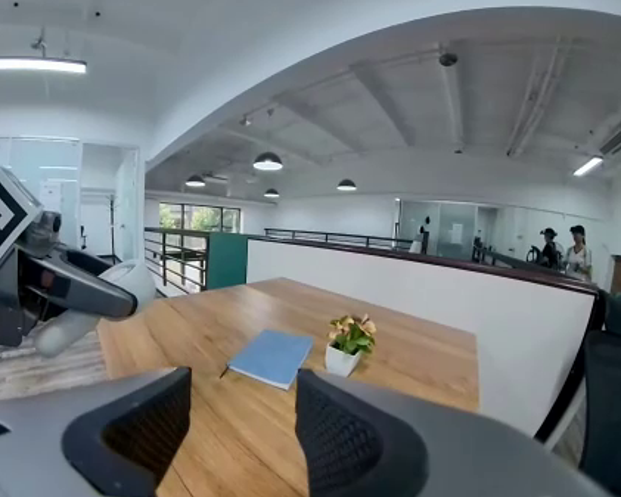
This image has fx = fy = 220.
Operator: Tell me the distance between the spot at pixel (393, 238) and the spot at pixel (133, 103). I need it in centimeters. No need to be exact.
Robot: 651
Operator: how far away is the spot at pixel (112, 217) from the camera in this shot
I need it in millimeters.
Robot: 3841
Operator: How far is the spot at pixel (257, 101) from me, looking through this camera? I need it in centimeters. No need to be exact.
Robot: 174
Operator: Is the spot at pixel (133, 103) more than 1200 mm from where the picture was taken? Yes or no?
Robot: Yes.
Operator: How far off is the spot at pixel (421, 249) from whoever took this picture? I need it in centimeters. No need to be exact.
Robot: 595
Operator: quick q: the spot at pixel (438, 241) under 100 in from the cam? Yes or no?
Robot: No.
